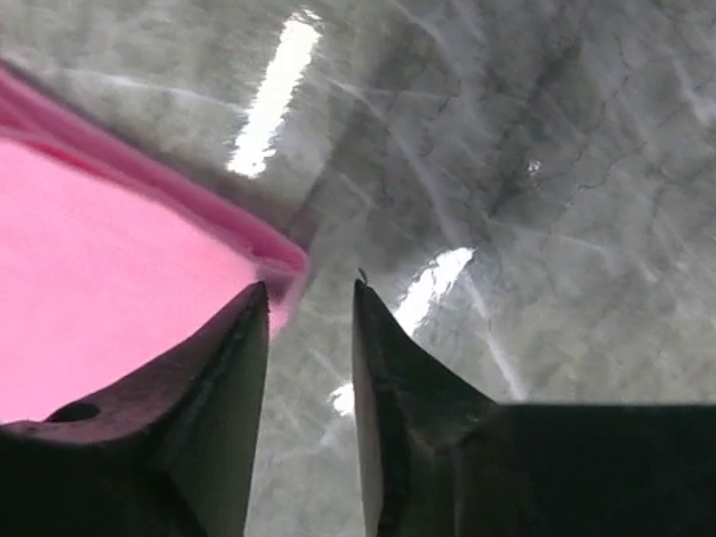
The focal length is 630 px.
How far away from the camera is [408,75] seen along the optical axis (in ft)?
0.416

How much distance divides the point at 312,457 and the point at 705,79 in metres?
0.151

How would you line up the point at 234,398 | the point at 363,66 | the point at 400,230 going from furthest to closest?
the point at 400,230 > the point at 363,66 > the point at 234,398

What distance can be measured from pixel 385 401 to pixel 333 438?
0.118 m

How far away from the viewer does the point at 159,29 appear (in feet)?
0.429

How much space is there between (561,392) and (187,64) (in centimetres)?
12.3

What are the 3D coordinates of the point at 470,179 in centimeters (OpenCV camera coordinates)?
(2.5, -2.0, 13.8)

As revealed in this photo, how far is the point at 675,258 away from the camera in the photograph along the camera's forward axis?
0.140 meters

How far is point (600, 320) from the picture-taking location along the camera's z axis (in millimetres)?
153

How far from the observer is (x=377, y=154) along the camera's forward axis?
13.8 centimetres

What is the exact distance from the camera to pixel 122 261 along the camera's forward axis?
165 millimetres

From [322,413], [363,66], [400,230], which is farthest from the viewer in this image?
[322,413]

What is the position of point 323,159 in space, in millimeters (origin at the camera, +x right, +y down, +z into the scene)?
(-8, -25, 141)

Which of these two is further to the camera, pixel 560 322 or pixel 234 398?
pixel 560 322

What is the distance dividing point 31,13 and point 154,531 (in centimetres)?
12.2

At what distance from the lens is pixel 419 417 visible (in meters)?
0.076

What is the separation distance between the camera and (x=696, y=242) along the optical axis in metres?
0.137

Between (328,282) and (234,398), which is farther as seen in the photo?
(328,282)

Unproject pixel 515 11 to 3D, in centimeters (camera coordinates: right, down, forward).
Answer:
(3.0, -4.8, 11.6)

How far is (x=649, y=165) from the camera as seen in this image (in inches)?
5.07

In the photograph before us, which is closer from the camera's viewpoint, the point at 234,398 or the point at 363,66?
the point at 234,398

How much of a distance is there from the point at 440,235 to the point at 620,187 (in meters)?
0.040

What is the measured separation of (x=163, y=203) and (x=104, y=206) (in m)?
0.017
